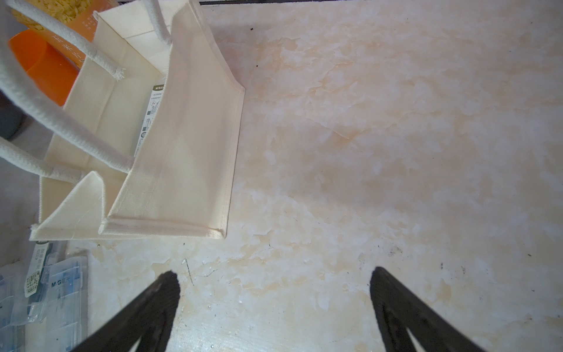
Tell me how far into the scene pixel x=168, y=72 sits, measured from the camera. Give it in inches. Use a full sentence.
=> The distance from the camera to pixel x=168, y=72 is 7.3 inches.
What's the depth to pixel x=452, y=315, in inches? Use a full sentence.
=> Relative to the camera, pixel x=452, y=315 sits at a depth of 9.0 inches.
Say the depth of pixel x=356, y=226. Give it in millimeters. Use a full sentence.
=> In camera coordinates, pixel x=356, y=226 has a depth of 269 millimeters.
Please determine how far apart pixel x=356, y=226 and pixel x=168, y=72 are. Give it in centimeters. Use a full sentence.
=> distance from pixel x=356, y=226 to pixel x=168, y=72 is roughly 27.6 centimeters
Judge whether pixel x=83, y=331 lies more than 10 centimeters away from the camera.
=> yep
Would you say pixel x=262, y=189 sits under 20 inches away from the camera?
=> yep
